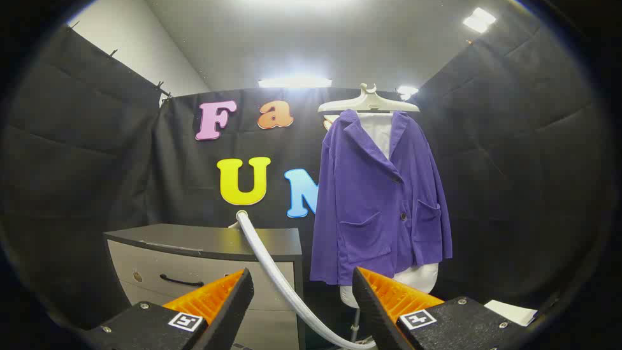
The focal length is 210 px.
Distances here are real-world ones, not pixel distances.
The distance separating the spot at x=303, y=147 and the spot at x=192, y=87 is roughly 6.5 feet.
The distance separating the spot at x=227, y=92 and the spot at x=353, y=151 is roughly 3.6 feet.
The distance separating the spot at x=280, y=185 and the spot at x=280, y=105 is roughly 2.0 feet.
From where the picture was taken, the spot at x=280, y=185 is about 3.8 feet away.
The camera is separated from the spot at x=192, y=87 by 6.8 feet.
